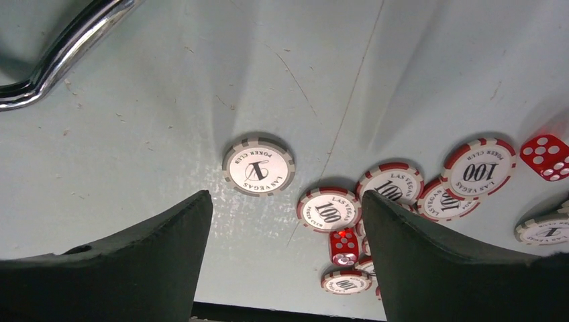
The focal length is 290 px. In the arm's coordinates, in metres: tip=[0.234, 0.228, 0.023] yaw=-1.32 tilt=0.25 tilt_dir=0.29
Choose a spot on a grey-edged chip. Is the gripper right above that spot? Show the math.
Grey-edged chip: at (259, 166)
Where the gripper would land: (285, 176)
Offset right in the picture ≈ -0.014 m
Offset up in the picture ≈ 0.007 m
Picture right, in the arm's axes = (cos(yaw), sin(yaw)) = (cos(-1.32), sin(-1.32)) = (0.248, -0.969)
Picture up, in the arm's axes = (-sin(yaw), cos(yaw)) = (0.969, 0.248)
Move = offset right × picture right + offset up × picture up = -0.014 × (0.248, -0.969) + 0.007 × (0.969, 0.248) = (0.003, 0.015) m
New position = tip + move = (0.234, 0.228) + (0.003, 0.015) = (0.237, 0.243) m
Length of the move = √(0.003² + 0.015²) = 0.015 m
Lined up (within 0.02 m)? 0.015 < 0.02, so yes
